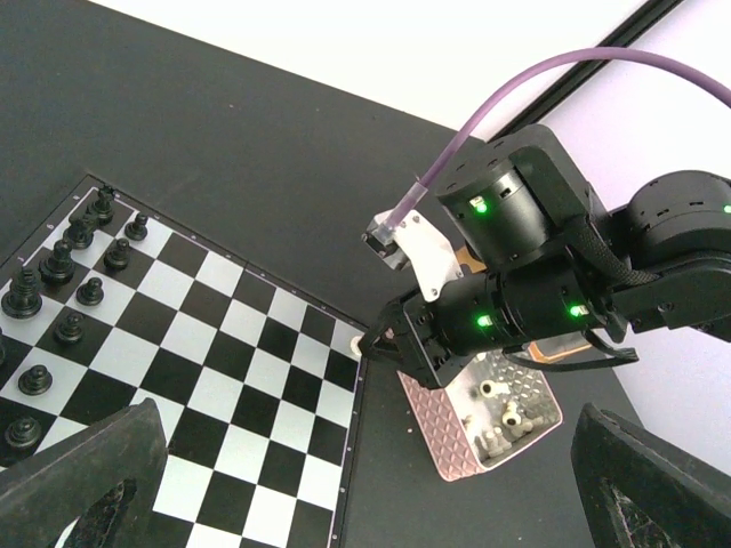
Prompt: Length of the straight line joining the rook near (356, 344) and the point at (143, 26)? Reply in plain English.
Response: ~16.1 in

Prompt: In terms of depth, which comes first from the camera: the point at (65, 191) or the pink tin near (446, 440)? Reply in plain English.
Response: I'd say the point at (65, 191).

Prompt: If I'm looking through this camera, how far away is the rook near (356, 344)? Reply in plain English.
Response: That's 16.3 in.

Prompt: Guess how far the point at (143, 26) is from the lens. Reply in plain English.
Response: 18.8 in or so.

Prompt: What is the distance between the camera and the point at (38, 214)? Reply in plain English.
Response: I'd estimate 12.4 in.

Prompt: How far does the camera sit from the point at (515, 428)? Reply in plain English.
Response: It's about 19.8 in away.

Prompt: Could you estimate how far the point at (641, 126) is from the camera? Reply in plain English.
Response: The depth is 30.5 in.

Prompt: Work out how far the point at (448, 85) is from the camera's viewpoint. Reply in plain English.
Response: The point at (448, 85) sits about 30.4 in away.

